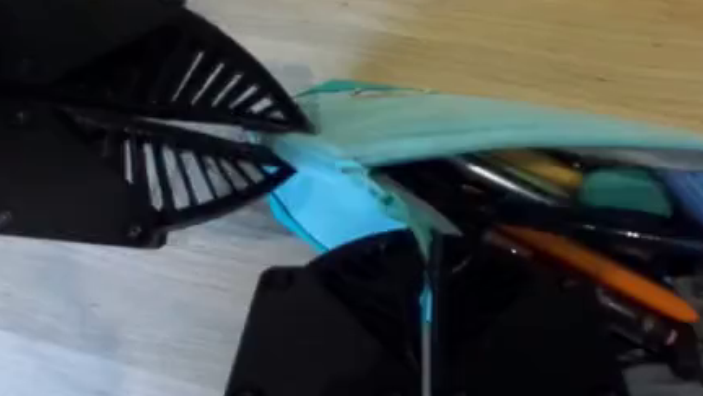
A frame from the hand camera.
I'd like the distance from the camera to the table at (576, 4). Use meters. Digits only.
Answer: 0.289
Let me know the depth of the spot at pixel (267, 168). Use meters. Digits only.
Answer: 0.224
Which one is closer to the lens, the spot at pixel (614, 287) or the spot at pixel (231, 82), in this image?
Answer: spot at pixel (231, 82)
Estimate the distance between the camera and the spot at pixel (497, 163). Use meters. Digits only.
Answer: 0.236
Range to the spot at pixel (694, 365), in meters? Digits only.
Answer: 0.228
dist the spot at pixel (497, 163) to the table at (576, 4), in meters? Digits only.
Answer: 0.114
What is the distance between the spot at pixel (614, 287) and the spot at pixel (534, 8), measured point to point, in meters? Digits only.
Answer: 0.145
